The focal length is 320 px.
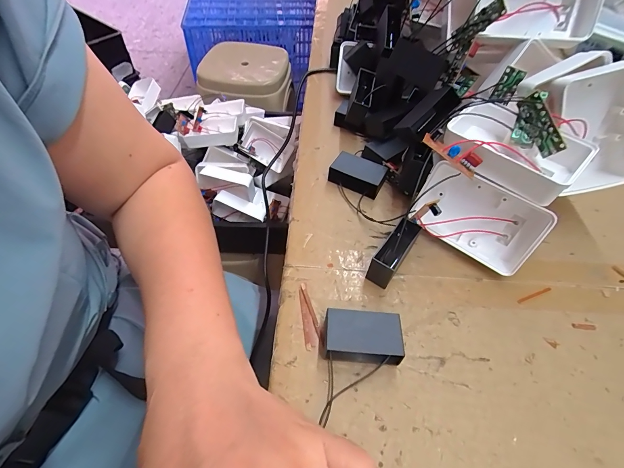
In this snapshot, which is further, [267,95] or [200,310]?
[267,95]

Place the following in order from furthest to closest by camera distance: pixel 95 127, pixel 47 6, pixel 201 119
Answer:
pixel 201 119, pixel 95 127, pixel 47 6

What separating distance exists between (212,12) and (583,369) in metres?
1.914

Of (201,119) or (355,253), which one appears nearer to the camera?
(355,253)

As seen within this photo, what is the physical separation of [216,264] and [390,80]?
246 mm

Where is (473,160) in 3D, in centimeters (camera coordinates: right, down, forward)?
(11.5, -5.2, 23.1)

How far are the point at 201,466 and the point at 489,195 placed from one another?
254 mm

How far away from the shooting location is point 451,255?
0.262m

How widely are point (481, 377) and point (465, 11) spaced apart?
0.335 m

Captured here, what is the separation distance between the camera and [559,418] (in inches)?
7.65

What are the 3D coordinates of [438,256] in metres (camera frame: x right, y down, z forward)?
(0.103, 0.018, 0.263)

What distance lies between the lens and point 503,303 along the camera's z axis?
242mm

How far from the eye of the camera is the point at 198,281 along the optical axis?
0.665 ft

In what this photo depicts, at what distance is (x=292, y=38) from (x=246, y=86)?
739 mm

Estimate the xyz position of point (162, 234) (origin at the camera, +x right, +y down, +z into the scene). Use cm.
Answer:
(-10.2, 0.0, 22.0)

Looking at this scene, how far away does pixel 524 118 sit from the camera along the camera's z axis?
0.233 meters

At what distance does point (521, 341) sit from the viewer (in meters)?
0.224

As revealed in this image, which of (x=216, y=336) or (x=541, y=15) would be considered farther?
(x=541, y=15)

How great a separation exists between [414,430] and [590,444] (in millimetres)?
101

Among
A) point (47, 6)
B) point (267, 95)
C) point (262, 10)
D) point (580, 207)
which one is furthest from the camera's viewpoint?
point (262, 10)

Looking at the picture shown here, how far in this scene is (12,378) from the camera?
14.4 cm

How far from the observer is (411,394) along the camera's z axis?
0.659 feet

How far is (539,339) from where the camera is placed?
225 millimetres
